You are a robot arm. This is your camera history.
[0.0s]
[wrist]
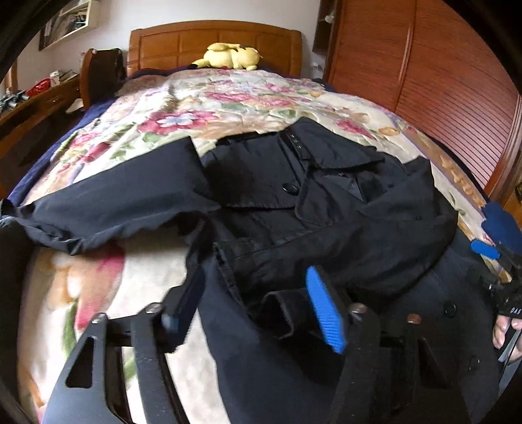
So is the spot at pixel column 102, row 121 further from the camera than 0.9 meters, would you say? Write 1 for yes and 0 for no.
0
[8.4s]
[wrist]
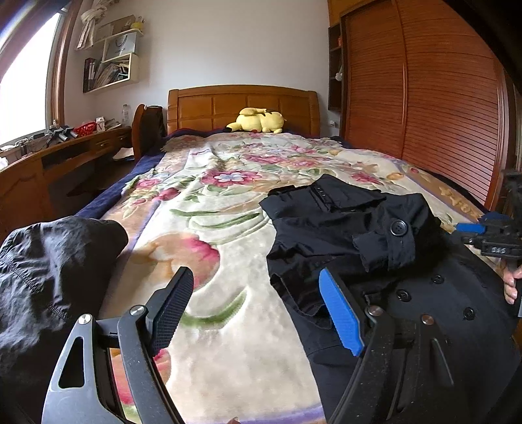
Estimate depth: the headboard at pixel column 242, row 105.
~1.55 meters.
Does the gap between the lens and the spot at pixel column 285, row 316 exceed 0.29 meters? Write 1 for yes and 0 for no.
0
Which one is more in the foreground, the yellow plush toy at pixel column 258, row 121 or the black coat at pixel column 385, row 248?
The black coat.
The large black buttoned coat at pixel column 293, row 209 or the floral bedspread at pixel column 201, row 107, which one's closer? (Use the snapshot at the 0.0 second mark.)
The large black buttoned coat.
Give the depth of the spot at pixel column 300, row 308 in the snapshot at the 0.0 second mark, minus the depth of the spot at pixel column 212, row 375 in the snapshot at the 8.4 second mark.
-0.04 meters.
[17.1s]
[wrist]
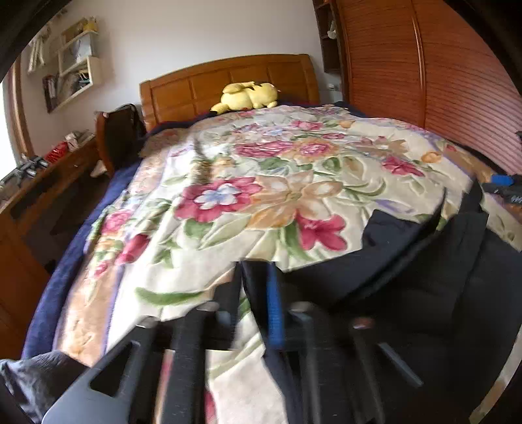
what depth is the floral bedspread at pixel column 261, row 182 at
~0.47 meters.
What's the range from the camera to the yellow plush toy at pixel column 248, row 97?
~1.12 meters.
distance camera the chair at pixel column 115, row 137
~0.76 meters.
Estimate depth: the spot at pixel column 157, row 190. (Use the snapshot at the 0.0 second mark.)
~0.17 meters.
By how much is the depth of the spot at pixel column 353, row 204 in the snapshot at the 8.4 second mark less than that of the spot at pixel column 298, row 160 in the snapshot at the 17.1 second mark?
0.12 meters.
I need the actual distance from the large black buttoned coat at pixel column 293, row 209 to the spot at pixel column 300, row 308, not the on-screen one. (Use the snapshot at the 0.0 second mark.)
~0.13 meters.
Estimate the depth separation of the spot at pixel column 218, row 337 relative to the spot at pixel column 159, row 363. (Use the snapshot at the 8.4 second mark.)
~0.04 meters.
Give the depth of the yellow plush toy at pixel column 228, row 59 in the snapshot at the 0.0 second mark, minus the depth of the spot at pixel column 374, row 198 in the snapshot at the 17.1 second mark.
0.63 meters.
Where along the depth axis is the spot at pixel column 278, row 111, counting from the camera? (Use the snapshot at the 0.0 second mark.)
~0.53 meters.
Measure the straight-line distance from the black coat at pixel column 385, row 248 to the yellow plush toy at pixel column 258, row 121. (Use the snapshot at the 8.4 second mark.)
~1.44 meters.
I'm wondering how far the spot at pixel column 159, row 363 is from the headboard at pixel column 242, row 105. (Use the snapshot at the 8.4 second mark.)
~1.81 meters.
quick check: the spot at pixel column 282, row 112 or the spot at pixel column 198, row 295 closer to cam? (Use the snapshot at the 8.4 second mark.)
The spot at pixel column 198, row 295.
